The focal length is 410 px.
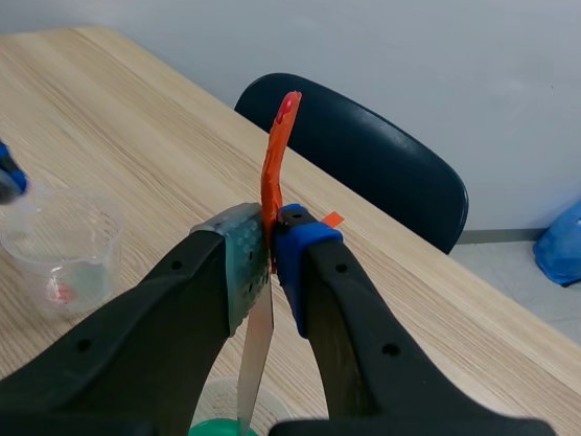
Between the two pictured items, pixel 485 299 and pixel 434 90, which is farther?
pixel 434 90

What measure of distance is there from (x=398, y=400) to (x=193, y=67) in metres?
0.982

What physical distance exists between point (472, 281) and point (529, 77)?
91.0 cm

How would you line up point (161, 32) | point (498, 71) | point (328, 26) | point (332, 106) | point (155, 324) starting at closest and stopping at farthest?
point (155, 324)
point (332, 106)
point (161, 32)
point (328, 26)
point (498, 71)

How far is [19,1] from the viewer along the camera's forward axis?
2.535ft

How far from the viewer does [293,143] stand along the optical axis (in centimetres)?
69.0

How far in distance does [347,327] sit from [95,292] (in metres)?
0.370

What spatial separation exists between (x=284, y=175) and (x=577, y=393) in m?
0.452

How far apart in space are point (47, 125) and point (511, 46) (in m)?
1.102

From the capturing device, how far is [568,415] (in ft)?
1.371

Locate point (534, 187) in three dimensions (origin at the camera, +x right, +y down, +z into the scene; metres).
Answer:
(0.941, -0.117, 1.524)

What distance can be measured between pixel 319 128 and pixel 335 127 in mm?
28

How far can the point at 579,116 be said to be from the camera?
1.295 m

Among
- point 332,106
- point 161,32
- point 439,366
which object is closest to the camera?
point 439,366

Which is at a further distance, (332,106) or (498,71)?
(498,71)

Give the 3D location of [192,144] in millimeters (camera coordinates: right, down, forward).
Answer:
(-146, -110, 619)

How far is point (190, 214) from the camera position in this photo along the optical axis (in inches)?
20.28

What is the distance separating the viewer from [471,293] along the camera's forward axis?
1.689ft

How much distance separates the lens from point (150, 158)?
577mm

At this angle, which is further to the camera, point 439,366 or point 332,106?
point 332,106

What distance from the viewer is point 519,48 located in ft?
3.504

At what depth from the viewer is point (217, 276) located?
9.9cm

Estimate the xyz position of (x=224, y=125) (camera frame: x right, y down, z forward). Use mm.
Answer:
(-108, -151, 672)
